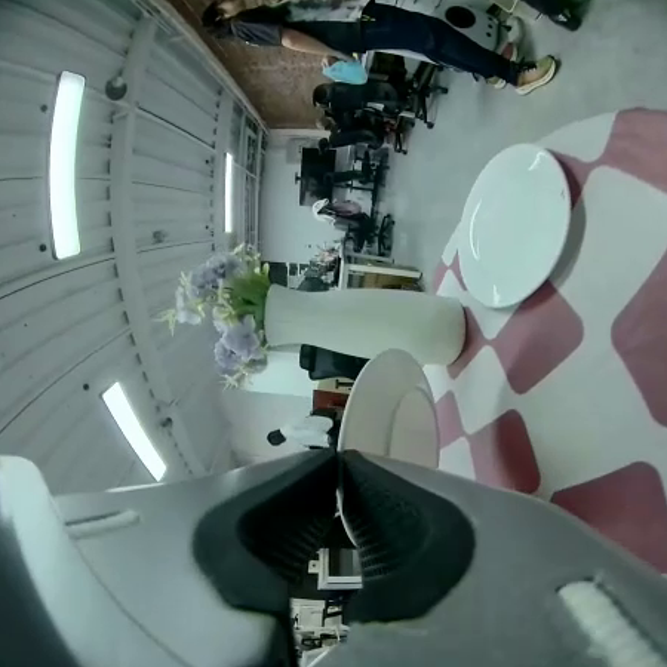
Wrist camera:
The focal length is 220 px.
**Please, the length of the white vase? [mm]**
The longest measurement of the white vase is around 226 millimetres.

**What does the white vase measure across? [mm]**
Side to side, the width of the white vase is about 78 millimetres.

**Tell me the distance from the camera to the white vase. [mm]**
From the lens, the white vase is about 248 millimetres away.

